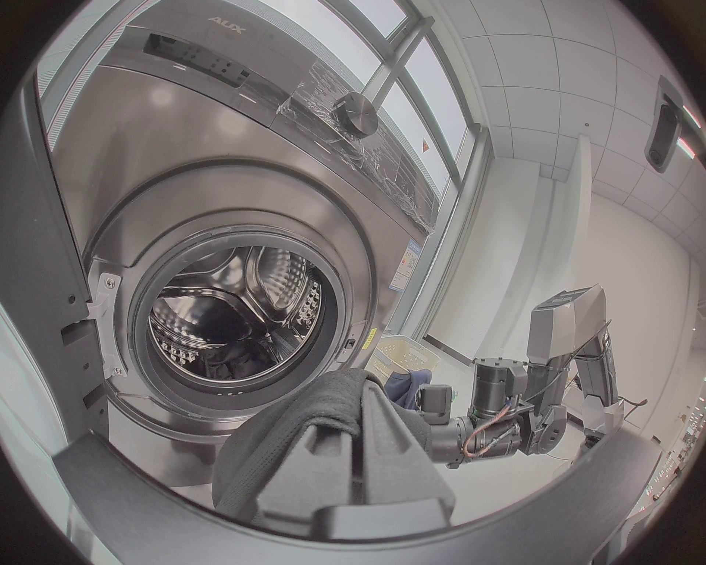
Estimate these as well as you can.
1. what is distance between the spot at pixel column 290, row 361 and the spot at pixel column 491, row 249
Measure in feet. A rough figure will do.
approx 8 ft
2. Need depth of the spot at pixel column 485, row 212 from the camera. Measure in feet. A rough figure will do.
Estimated at 7 ft.
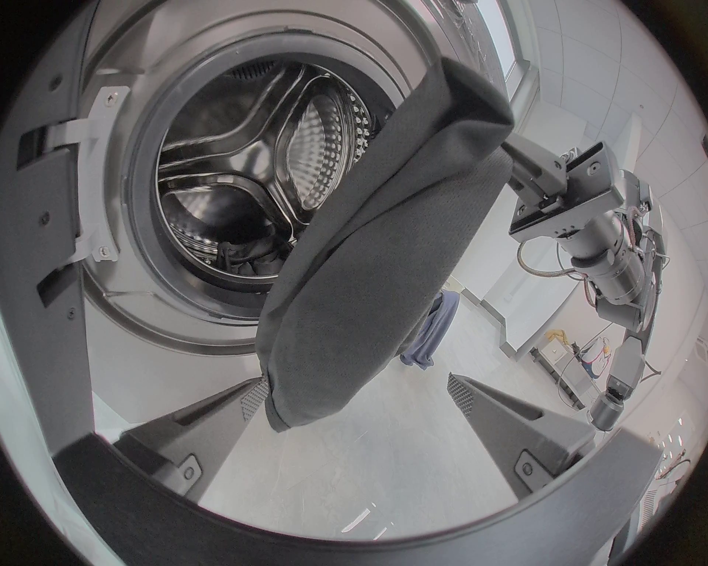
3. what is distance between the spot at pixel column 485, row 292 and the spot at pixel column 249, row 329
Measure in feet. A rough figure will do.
approx 8 ft
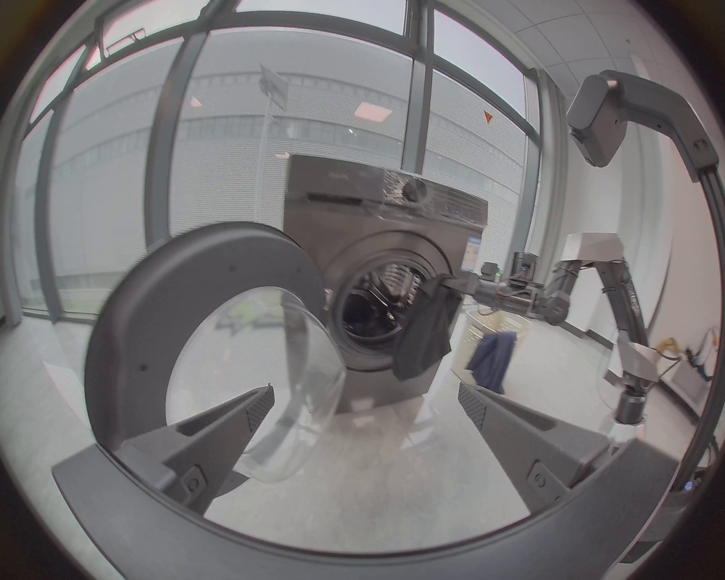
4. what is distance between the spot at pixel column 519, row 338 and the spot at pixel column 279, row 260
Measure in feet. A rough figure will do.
approx 4 ft
